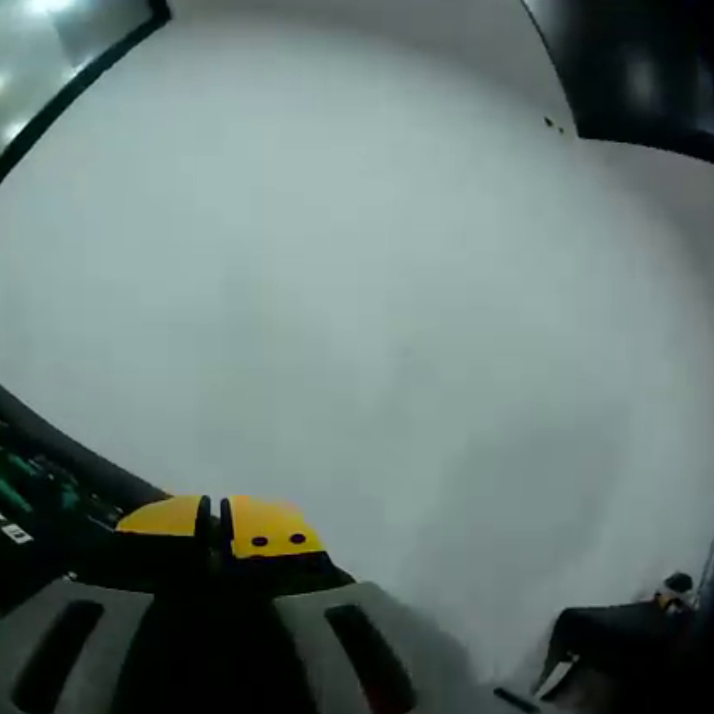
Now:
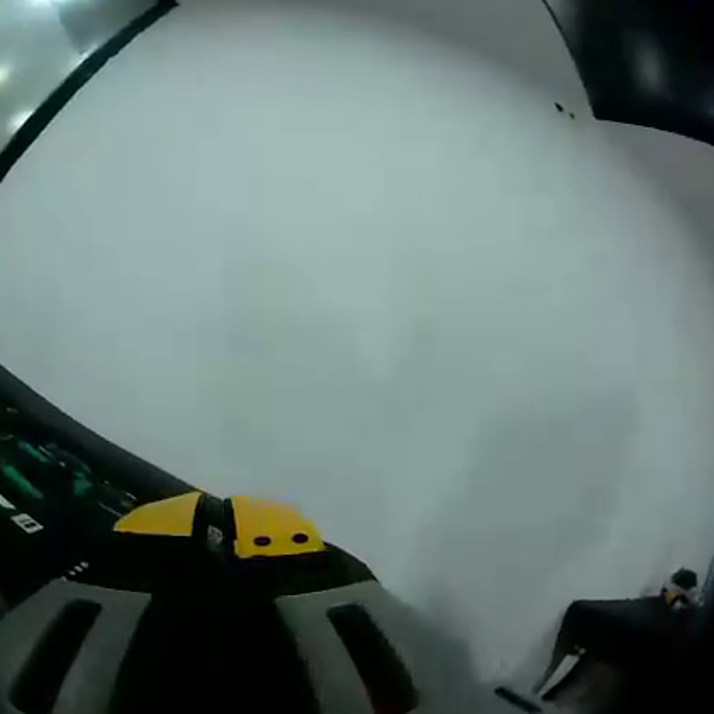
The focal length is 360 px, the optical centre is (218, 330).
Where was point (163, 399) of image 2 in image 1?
[151, 413]
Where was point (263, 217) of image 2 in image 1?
[253, 234]
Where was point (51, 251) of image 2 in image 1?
[43, 263]
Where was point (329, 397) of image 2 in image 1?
[316, 413]
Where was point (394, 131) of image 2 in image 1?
[385, 148]
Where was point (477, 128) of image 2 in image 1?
[468, 144]
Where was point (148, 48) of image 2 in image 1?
[144, 61]
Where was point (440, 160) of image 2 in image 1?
[430, 177]
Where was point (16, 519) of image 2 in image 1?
[6, 530]
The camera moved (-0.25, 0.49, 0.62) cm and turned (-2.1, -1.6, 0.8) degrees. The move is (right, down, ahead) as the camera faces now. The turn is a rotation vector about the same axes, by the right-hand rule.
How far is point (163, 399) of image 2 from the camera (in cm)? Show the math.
In image 1: (151, 413)
Lens distortion: small
Corrected for the turn = (151, 413) rotated by (2.1, 1.6, -0.8) degrees = (163, 400)
Parallax in y = 400 − 399 = 1 px, too small to triangulate
Estimated depth ≈ 63.8 cm
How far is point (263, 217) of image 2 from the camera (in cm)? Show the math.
In image 1: (253, 234)
Lens distortion: small
Corrected for the turn = (253, 234) rotated by (2.1, 1.6, -0.8) degrees = (262, 219)
Parallax in y = 219 − 217 = 2 px, too small to triangulate
Estimated depth ≈ 70.7 cm
